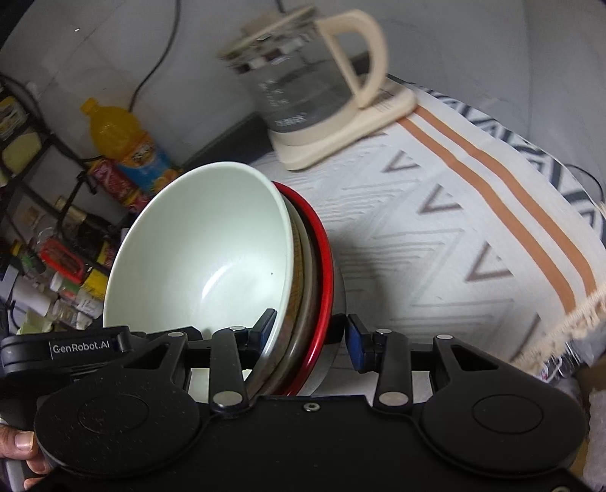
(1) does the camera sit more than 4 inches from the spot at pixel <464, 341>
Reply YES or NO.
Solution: YES
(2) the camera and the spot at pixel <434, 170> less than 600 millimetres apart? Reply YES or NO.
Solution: YES
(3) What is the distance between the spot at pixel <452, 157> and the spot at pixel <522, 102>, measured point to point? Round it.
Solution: 73 centimetres
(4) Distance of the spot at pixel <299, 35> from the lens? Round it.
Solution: 25 centimetres
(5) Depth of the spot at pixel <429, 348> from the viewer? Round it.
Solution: 9 centimetres
